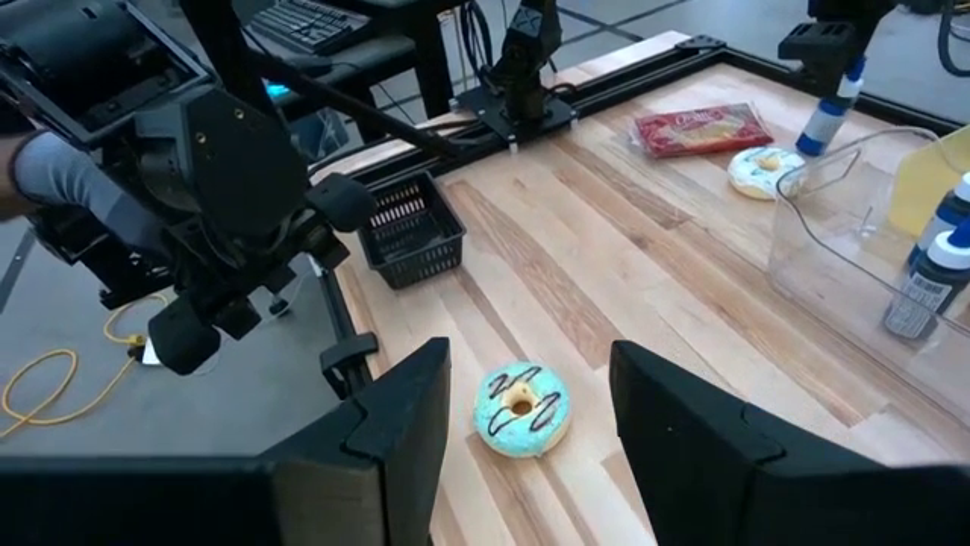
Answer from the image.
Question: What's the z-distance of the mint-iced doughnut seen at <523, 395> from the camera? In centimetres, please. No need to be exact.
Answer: 42

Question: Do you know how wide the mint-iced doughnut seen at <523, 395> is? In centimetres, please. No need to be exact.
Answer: 8

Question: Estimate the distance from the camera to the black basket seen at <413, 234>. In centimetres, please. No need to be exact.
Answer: 64

